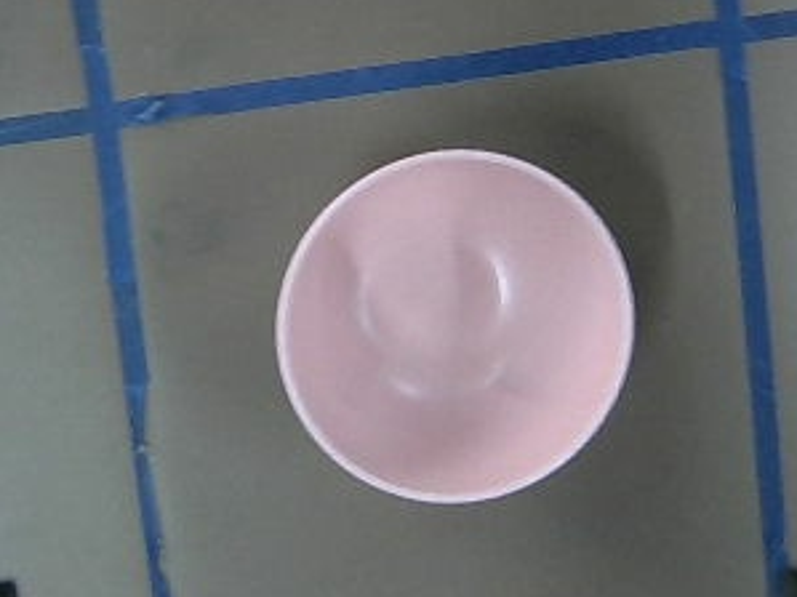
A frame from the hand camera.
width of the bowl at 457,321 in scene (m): 0.119
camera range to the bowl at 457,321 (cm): 46.3
